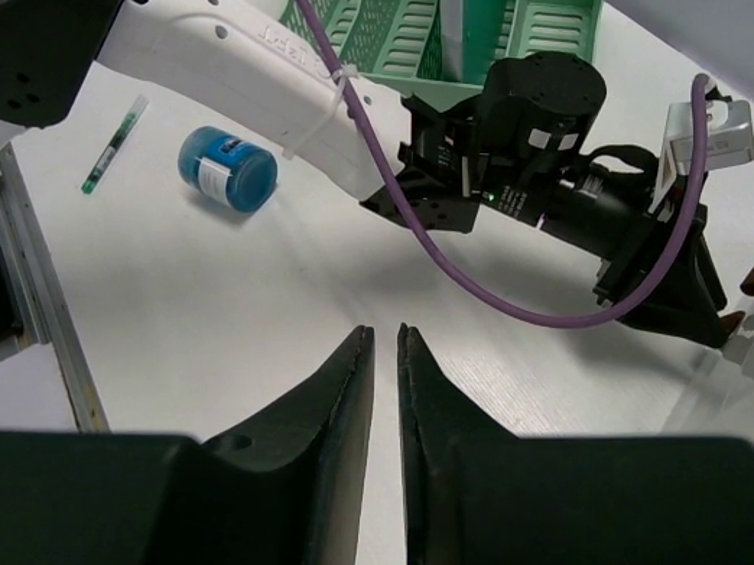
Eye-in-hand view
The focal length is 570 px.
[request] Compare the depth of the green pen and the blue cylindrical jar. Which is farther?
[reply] The green pen
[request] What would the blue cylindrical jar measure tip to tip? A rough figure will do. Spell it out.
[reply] Ninety-two millimetres
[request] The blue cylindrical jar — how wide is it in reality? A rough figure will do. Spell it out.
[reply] Sixty-one millimetres
